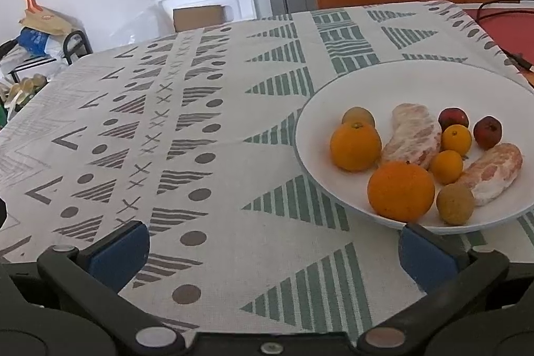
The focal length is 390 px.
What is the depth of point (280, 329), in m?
0.200
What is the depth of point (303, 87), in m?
0.410
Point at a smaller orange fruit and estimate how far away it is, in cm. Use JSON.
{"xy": [354, 143], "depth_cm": 27.7}
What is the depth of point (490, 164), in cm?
24.1
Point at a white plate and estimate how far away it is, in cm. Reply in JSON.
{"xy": [436, 84], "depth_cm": 33.8}
